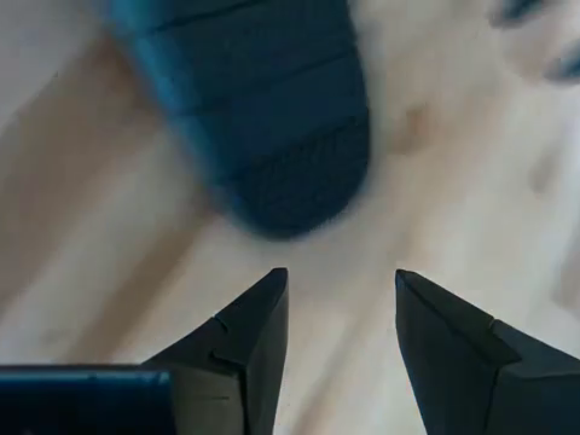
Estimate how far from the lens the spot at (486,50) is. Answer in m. approx. 0.241 metres
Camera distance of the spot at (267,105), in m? approx. 0.160 metres
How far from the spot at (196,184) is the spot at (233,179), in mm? approx. 23 millimetres
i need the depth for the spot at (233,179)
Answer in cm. approx. 16.0 centimetres
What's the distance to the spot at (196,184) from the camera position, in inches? approx. 6.9 inches
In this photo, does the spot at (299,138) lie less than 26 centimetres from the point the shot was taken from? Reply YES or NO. YES
